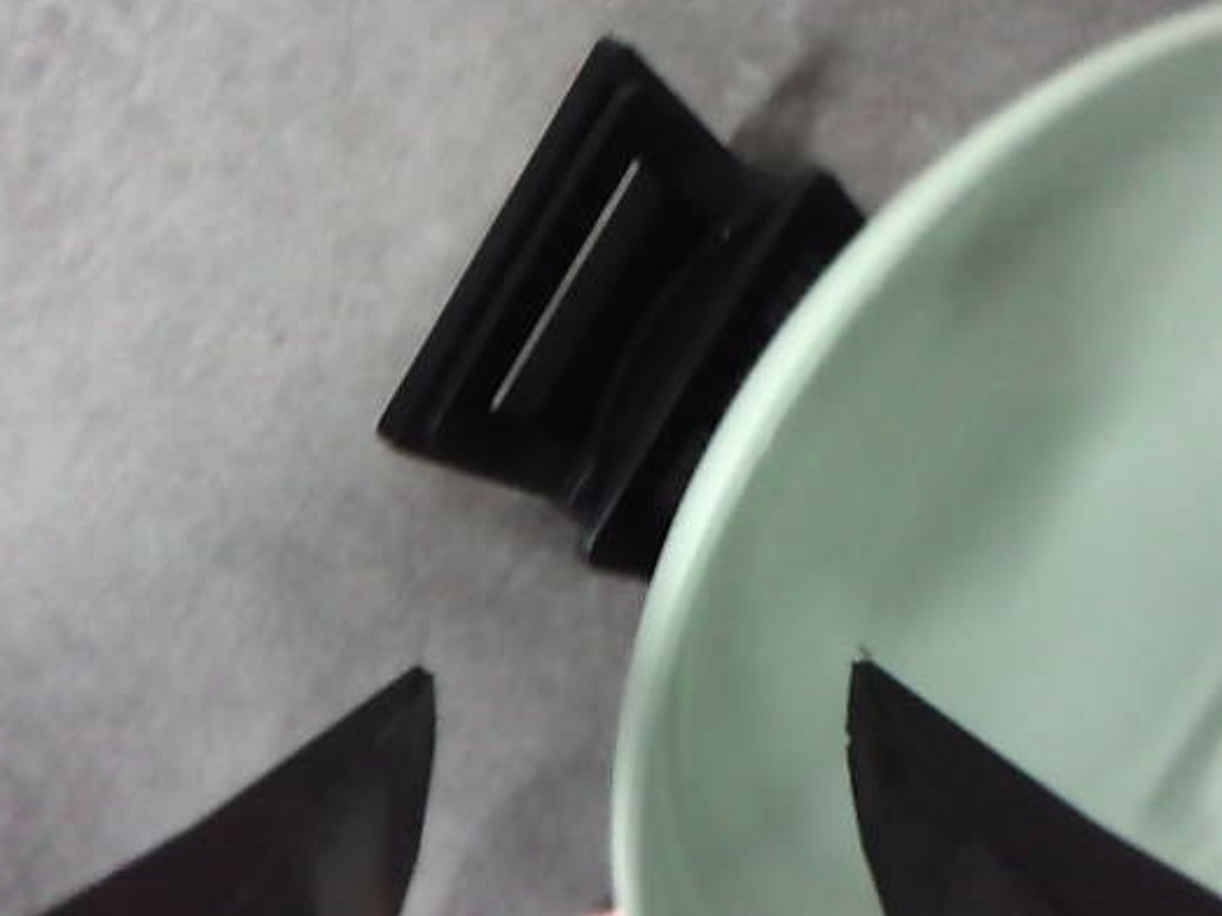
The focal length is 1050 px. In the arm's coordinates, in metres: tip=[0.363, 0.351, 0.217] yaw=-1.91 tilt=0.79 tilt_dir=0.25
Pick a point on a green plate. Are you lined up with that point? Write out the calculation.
Green plate: at (1038, 475)
Going straight down, the gripper lands at: (657, 701)
Offset right in the image ≈ 0.036 m
Offset up in the image ≈ 0.040 m
Image right, in the arm's axes = (cos(yaw), sin(yaw)) = (cos(-1.91), sin(-1.91)) = (-0.333, -0.943)
Image up, in the arm's axes = (-sin(yaw), cos(yaw)) = (0.943, -0.333)
Move = offset right × image right + offset up × image up = 0.036 × (-0.333, -0.943) + 0.040 × (0.943, -0.333) = (0.026, -0.047) m
Target = tip + move = (0.363, 0.351) + (0.026, -0.047) = (0.389, 0.304) m
Length of the move = √(0.026² + (-0.047)²) = 0.054 m
Lined up (within 0.02 m)? 0.054 ≥ 0.02, so no
